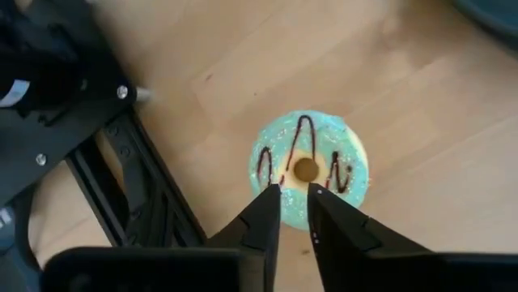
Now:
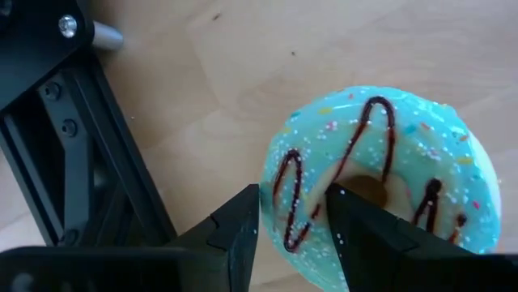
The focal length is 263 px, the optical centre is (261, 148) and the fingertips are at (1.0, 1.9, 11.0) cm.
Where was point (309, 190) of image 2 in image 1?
[277, 167]
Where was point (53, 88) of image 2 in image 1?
[113, 129]
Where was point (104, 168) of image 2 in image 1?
[147, 175]
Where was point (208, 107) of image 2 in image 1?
[207, 130]
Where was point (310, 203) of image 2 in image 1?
[278, 174]
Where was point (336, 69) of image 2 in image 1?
[280, 101]
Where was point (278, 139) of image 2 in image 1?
[257, 142]
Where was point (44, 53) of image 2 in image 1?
[106, 108]
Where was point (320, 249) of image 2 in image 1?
[287, 200]
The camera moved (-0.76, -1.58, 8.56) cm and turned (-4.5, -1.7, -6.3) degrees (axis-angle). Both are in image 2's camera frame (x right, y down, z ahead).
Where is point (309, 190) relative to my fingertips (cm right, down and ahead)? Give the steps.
In image 1: (277, 167)
Lens distortion: small
Corrected for the turn = (277, 167) rotated by (4.5, 1.7, 6.3) degrees = (284, 148)
Parallax in y = 148 − 190 = -42 px
Pixels from centre = 148 − 148 = 0 px
Depth = (focal length × move down − pixels from centre × move ahead) / parallax = (263 × (-1.58) − 0 × 8.56) / (-42) = (-415.54 − 0) / (-42) = -415.54 / (-42) = 9.9 cm
Right of the camera = (x − centre x) × depth / focal length = (309 − 261) × 9.9 / 263 = 1.8 cm
Down from the camera = (y − centre y) × depth / focal length = (190 − 148) × 9.9 / 263 = 1.6 cm
Offset = (right, down, depth) − fingertips = (1.8, 1.6, 9.9) − (1.0, 1.9, 11.0) = (0.8, -0.3, -1.1) cm
Is that point where the fingertips would close? yes
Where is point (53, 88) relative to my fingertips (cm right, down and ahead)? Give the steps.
In image 1: (113, 129)
Lens distortion: small
Corrected for the turn = (113, 129) rotated by (4.5, 1.7, 6.3) degrees = (126, 93)
Parallax in x = 126 − 53 = 73 px
Pixels from centre = 126 − 261 = -135 px
Depth = (focal length × move right − pixels from centre × move ahead) / parallax = (263 × (-0.76) − (-135) × 8.56) / 73 = (-199.88 − (-1155.6)) / 73 = 955.72 / 73 = 13.1 cm
Right of the camera ≈ -10.5 cm
Down from the camera ≈ -3.1 cm
Offset = (right, down, depth) − fingertips = (-10.5, -3.1, 13.1) − (1.0, 1.9, 11.0) = (-11.5, -5.0, 2.1) cm
Is that point where the fingertips would close? no
